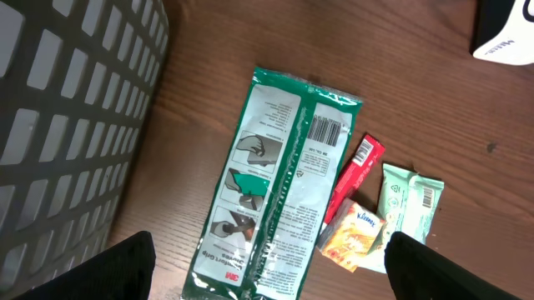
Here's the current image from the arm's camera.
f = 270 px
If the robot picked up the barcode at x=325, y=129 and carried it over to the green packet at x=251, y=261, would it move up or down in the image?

Down

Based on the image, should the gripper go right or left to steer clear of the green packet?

Right

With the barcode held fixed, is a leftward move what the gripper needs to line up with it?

No

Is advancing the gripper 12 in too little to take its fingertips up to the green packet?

No

